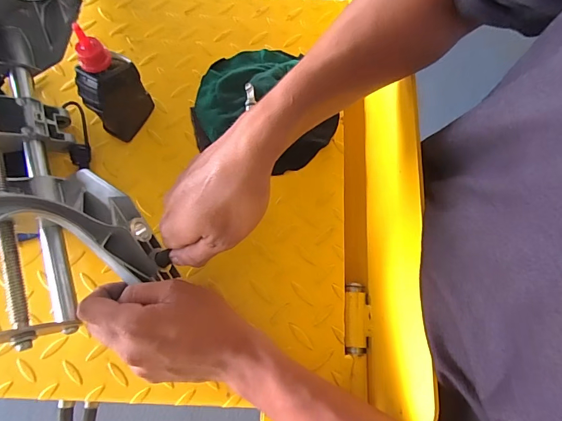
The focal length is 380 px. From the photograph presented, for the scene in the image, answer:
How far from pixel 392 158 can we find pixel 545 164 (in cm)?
19.3

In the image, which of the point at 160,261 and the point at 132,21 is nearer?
the point at 160,261

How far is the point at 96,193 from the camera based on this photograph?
0.37m

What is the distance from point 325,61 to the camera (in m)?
0.30

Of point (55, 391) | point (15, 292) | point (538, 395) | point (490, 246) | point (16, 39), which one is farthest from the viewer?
point (16, 39)

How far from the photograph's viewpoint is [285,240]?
1.320ft

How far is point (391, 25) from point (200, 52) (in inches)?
9.81

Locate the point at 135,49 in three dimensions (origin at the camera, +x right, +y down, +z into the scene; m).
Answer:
(-0.177, -0.195, 0.461)

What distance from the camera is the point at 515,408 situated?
0.21 metres

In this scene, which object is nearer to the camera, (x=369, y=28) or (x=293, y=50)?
(x=369, y=28)

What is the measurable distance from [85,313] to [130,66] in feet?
0.76

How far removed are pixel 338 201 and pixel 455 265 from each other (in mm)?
165

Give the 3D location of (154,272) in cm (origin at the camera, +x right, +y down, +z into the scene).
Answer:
(-11.7, 5.8, 35.0)

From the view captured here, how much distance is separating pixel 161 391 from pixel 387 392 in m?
0.21

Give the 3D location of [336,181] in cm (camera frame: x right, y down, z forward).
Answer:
(6.2, -3.2, 42.4)

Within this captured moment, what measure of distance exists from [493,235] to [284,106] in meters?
0.17

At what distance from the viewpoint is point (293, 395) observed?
303 mm

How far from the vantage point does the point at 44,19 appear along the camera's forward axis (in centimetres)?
41.4

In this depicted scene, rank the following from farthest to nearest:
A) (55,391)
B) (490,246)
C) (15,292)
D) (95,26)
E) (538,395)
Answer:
(95,26) → (55,391) → (15,292) → (490,246) → (538,395)

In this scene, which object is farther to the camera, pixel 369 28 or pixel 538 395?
pixel 369 28

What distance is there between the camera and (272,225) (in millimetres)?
405

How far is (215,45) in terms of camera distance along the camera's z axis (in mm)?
468

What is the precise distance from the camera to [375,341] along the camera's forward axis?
1.234 feet
